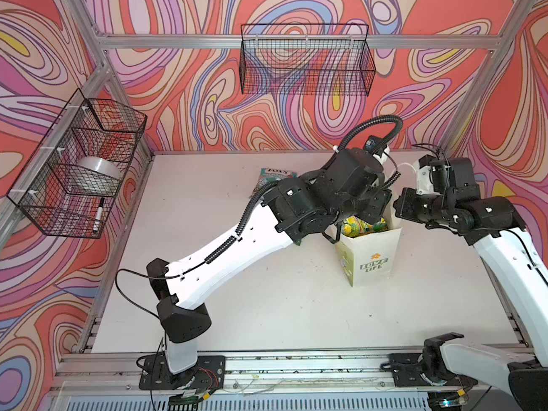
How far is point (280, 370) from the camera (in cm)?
76.1
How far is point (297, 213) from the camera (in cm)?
41.7
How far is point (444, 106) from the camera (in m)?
1.137
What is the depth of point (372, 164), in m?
0.446
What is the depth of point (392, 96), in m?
1.096
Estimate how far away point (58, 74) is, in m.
0.781
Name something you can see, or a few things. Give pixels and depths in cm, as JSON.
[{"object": "aluminium base rail", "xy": [259, 385], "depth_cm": 73.7}, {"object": "silver tape roll", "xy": [100, 167], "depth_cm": 74.8}]
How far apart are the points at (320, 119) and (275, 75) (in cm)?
24.7
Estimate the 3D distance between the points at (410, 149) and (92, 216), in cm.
116.4
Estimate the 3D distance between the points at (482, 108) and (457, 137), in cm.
16.5
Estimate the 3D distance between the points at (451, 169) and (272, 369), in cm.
62.1
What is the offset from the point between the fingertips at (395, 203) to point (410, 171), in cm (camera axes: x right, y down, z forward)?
1.2, -7.8, -6.3
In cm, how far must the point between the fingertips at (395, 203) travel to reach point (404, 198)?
11.1
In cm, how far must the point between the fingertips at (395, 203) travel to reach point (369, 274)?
20.7
